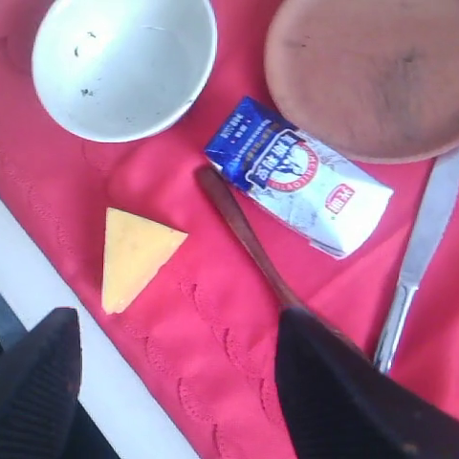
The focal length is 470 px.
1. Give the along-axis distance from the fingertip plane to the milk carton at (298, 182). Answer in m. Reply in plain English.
Depth-wise, along the approach, the milk carton at (298, 182) lies in front of the fingers by 0.155 m.
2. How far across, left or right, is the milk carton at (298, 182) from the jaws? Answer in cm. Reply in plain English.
I need to move sideways to line up with the milk carton at (298, 182), and the move is 6.9 cm right.
